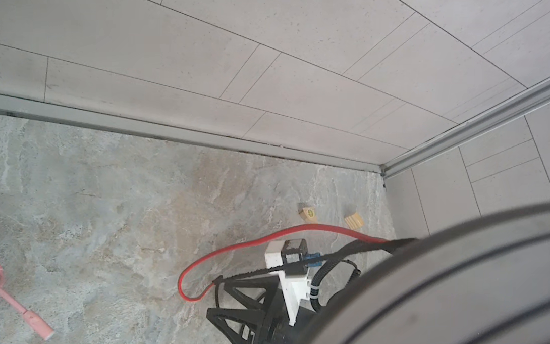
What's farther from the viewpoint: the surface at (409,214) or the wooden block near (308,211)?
surface at (409,214)

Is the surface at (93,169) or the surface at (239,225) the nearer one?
surface at (93,169)

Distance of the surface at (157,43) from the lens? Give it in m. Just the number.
0.440

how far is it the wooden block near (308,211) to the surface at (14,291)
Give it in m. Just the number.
0.487

